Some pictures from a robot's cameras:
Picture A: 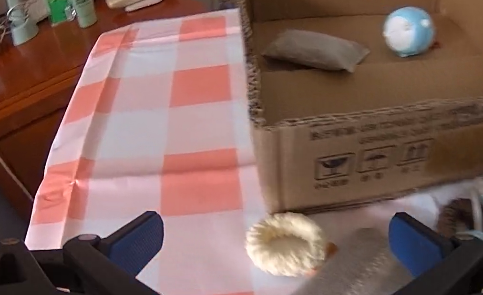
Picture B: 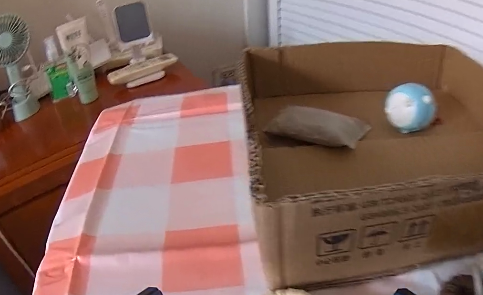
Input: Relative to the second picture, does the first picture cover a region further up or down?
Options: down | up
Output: down
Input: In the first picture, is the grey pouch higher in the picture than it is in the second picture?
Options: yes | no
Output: yes
